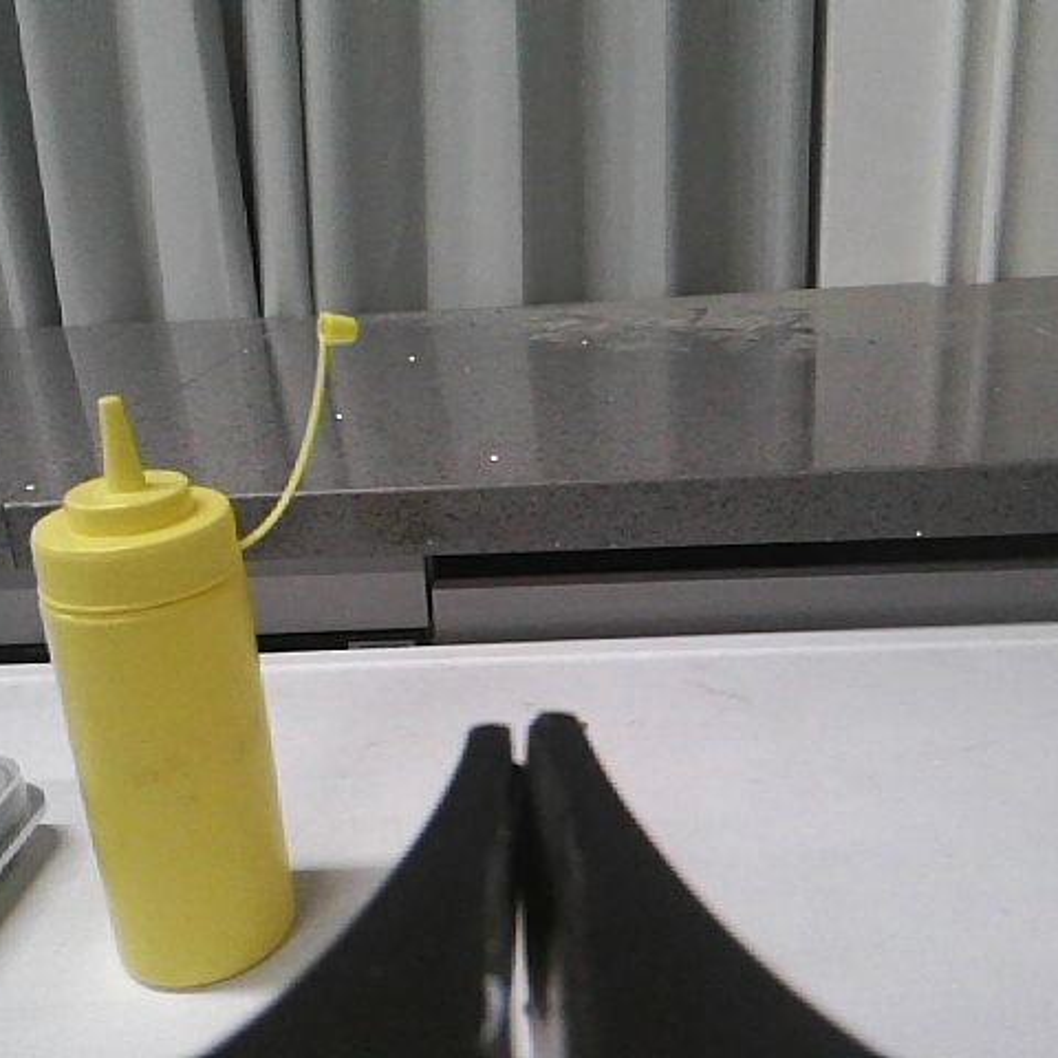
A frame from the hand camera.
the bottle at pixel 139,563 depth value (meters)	0.33
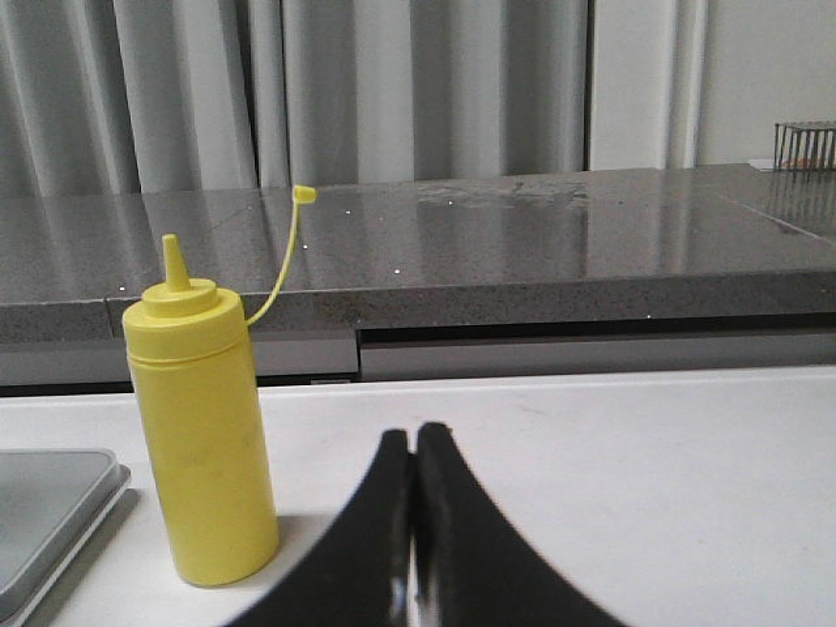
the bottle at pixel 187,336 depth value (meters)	0.33
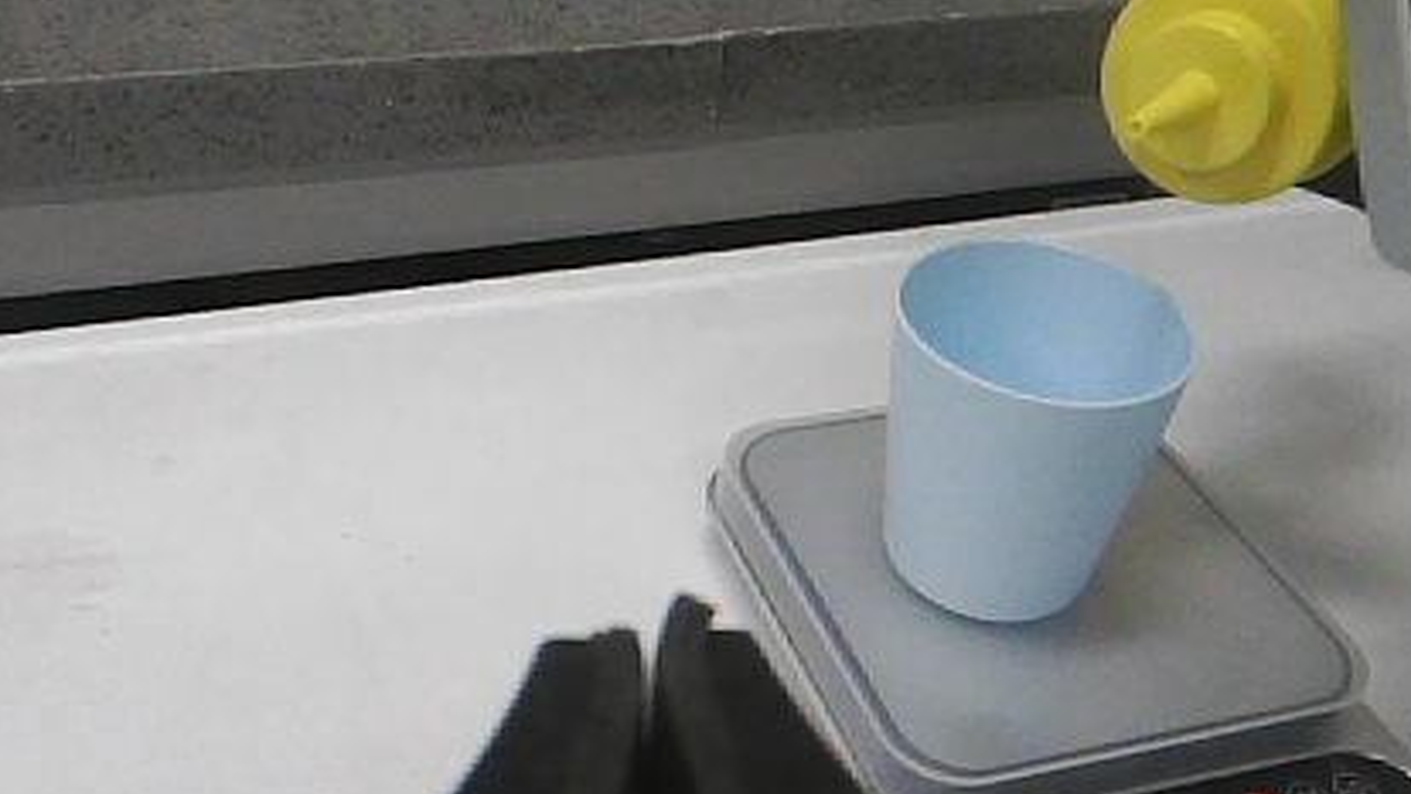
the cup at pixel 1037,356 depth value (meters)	0.45
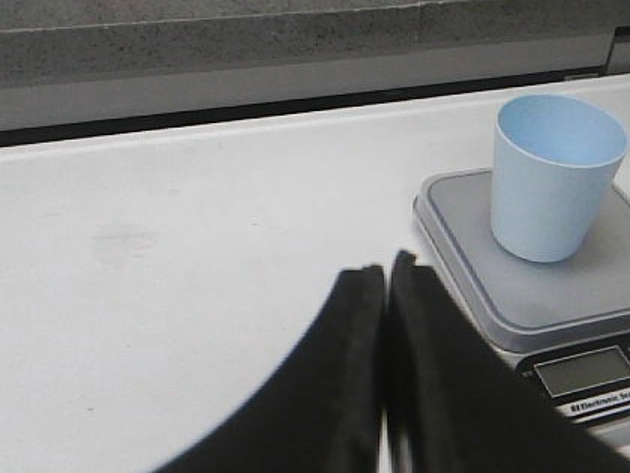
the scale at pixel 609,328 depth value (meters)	0.42
